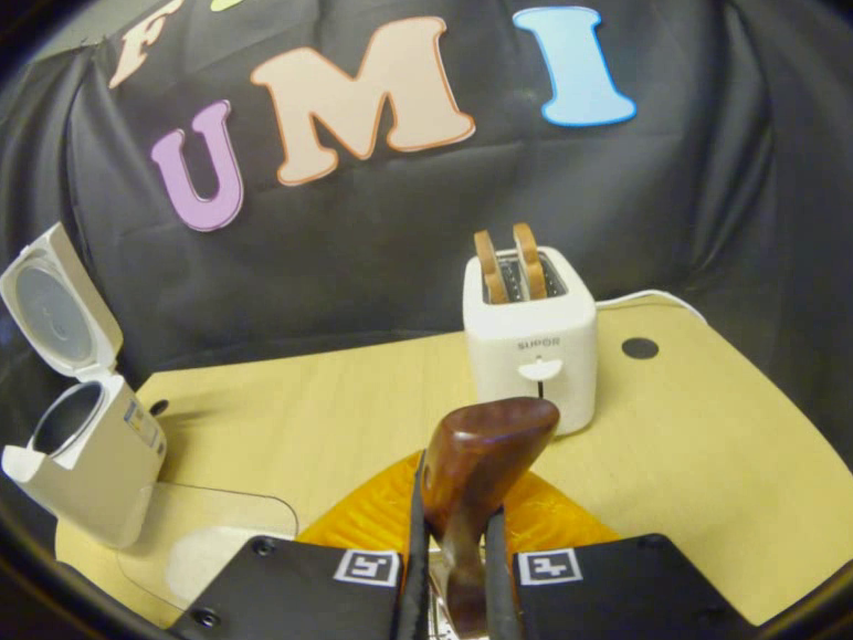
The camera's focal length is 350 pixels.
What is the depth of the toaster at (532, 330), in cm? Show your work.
True size ≈ 11.6 cm
Opposite edges: (464, 330), (597, 330)
Size in the image = 597 − 464 = 133 px
Distance = focal length × true size / size in the image = 350 × 11.6 / 133 = 30.5 cm
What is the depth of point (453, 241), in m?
0.62
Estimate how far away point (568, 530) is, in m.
0.08
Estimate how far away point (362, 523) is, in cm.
8.4
